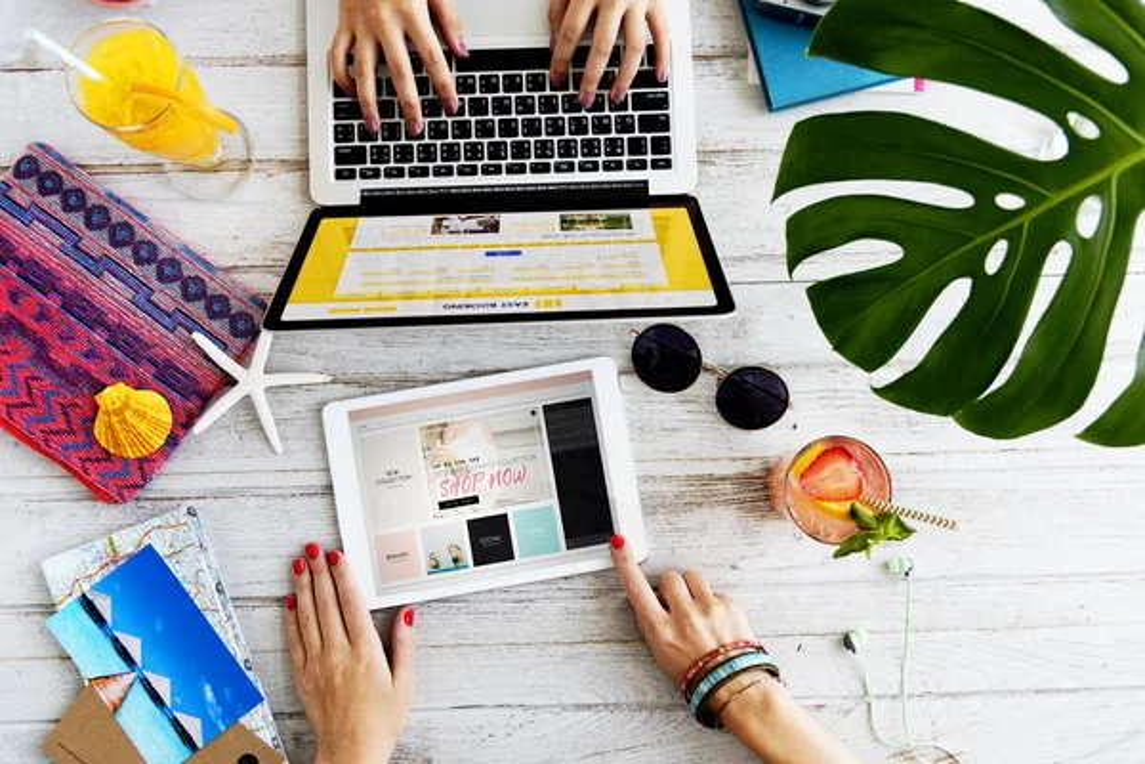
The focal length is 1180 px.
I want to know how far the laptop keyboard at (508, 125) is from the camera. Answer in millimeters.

911 mm.

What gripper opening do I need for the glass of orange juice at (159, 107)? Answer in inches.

2.9 in.

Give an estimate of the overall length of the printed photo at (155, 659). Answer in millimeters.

156 mm.

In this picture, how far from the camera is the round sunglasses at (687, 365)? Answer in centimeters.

96.5 cm.

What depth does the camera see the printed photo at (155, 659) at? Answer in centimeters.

95.1 cm.

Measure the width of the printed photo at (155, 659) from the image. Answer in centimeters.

10.4 cm.

